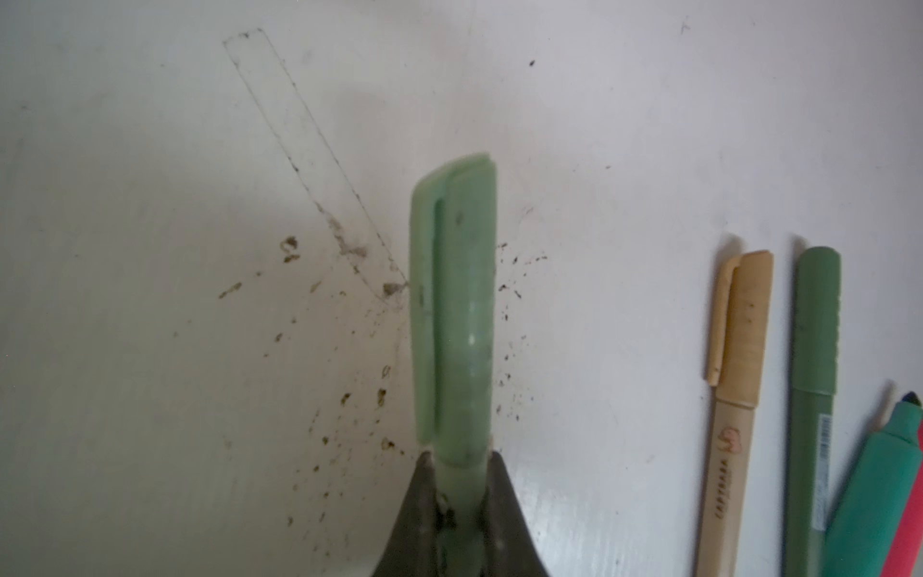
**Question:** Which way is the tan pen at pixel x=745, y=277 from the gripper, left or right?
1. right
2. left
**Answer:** 1

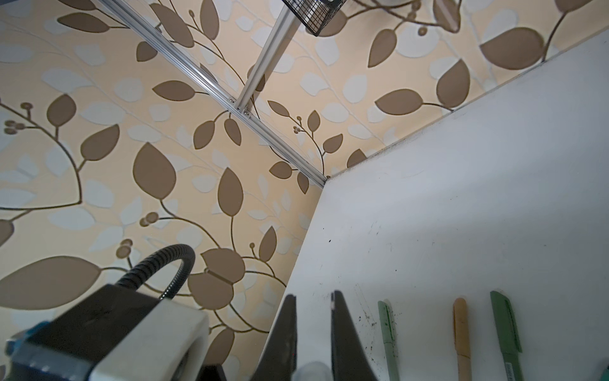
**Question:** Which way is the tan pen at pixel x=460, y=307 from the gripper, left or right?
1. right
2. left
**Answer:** 1

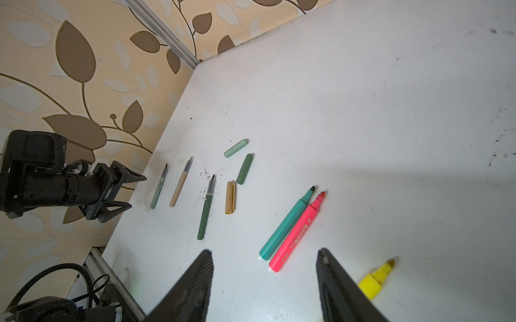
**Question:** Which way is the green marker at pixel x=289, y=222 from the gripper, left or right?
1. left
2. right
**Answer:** 2

